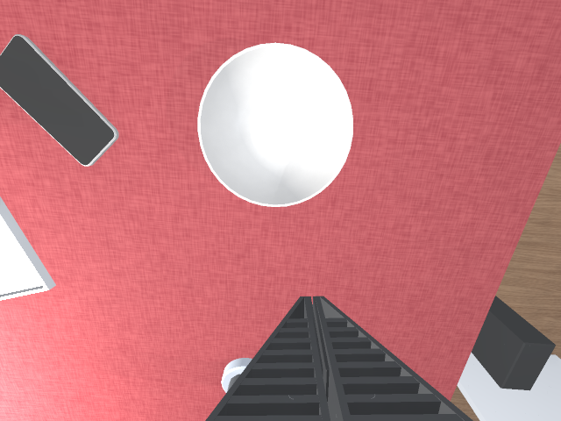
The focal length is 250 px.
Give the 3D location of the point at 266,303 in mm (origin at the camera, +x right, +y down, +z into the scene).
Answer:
(-24, 156, 417)

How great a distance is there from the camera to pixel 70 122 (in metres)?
0.322

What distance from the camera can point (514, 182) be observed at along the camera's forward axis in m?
0.341

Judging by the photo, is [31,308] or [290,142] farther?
[31,308]

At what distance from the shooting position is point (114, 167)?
0.348m

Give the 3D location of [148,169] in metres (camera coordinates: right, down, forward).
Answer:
(-0.186, -0.057, 0.348)

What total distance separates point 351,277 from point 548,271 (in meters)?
1.552

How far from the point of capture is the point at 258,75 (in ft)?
0.940

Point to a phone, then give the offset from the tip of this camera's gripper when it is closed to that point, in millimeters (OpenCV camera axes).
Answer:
[54, 101], offset (-299, -179, 212)

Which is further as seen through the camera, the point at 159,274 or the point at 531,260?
the point at 531,260

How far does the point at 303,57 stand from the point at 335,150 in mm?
105

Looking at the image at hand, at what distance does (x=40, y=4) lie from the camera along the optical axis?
0.943ft

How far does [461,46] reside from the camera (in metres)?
0.291

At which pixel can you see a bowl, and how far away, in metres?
[275, 124], 0.320 metres

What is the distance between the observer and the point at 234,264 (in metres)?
0.394

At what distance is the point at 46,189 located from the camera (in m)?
0.361

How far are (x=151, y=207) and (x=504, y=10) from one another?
50.3 cm

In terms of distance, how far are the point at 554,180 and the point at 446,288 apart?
1240 mm
